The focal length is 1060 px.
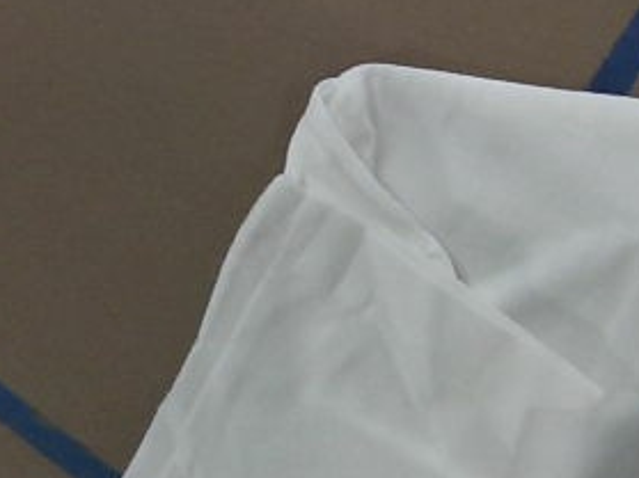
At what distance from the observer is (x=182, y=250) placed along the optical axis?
31.2cm

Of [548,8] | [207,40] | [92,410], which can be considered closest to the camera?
[548,8]

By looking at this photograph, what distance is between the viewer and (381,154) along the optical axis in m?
0.286

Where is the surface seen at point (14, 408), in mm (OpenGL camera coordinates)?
(-91, -50, -333)

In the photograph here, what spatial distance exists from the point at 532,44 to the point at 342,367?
10.3cm

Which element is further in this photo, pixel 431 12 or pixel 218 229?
pixel 218 229

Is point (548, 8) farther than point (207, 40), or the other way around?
point (207, 40)

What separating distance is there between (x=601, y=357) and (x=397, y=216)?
65 millimetres

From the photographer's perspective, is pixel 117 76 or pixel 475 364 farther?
pixel 117 76

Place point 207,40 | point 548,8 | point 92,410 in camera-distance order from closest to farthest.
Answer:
1. point 548,8
2. point 207,40
3. point 92,410

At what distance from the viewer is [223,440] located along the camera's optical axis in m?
0.313

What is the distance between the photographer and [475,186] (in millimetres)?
279

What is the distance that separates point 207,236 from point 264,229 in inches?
0.74

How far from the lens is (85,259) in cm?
32.1

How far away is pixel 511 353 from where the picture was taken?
0.925 ft

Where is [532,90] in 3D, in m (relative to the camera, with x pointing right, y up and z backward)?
(0.056, 0.039, -0.273)

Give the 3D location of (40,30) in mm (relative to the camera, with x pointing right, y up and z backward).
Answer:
(-84, 63, -318)

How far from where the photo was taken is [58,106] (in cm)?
31.8

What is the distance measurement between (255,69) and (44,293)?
94 mm

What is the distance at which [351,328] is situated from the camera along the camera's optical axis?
0.297 metres

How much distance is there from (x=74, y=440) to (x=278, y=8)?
0.142 m

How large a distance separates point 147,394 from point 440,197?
0.349 feet

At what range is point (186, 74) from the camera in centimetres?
30.5
